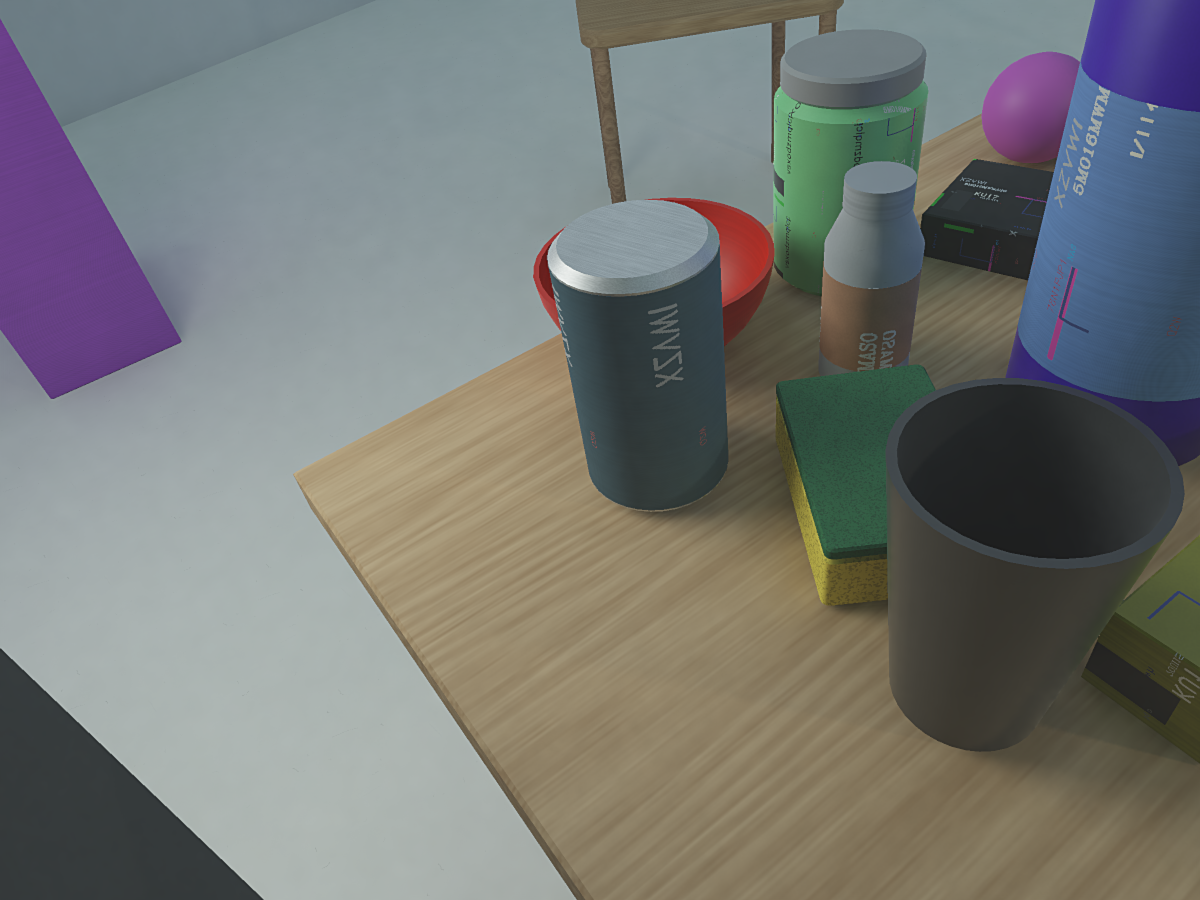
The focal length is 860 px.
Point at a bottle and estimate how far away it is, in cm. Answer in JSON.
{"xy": [871, 272], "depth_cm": 38.0}
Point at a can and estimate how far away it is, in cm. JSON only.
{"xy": [645, 350], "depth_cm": 32.3}
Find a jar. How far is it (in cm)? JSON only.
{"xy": [836, 131], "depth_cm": 42.1}
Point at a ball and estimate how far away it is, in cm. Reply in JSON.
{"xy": [1030, 106], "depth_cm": 53.0}
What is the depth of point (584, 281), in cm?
31.2
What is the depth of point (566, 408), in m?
0.450
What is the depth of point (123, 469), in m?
1.472
